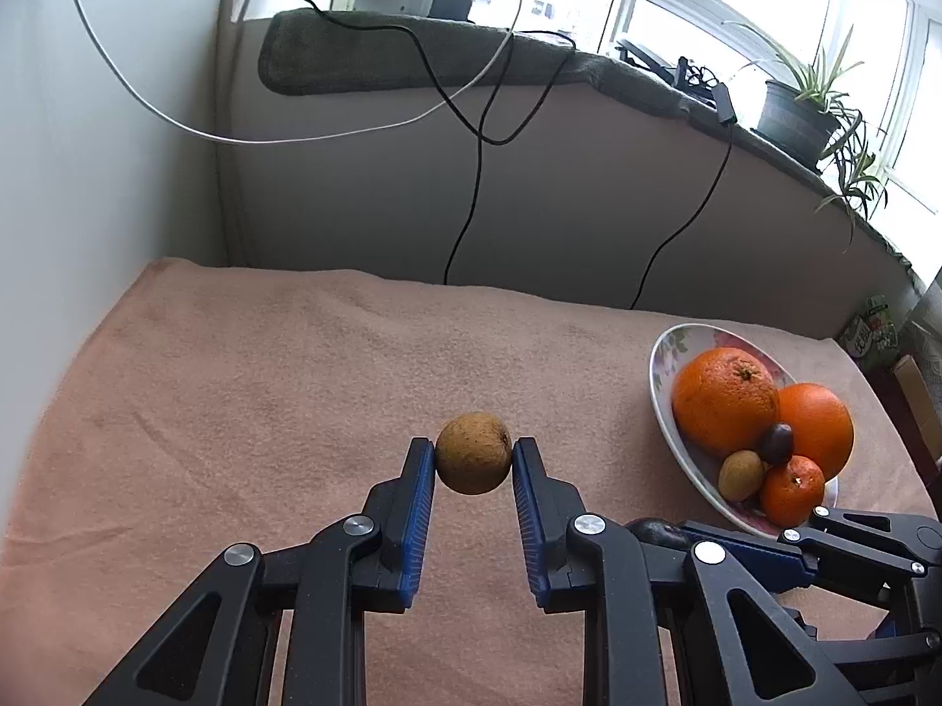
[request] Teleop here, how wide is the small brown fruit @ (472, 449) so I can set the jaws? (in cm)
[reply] 2.2 centimetres
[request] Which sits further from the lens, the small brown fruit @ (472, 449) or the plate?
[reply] the plate
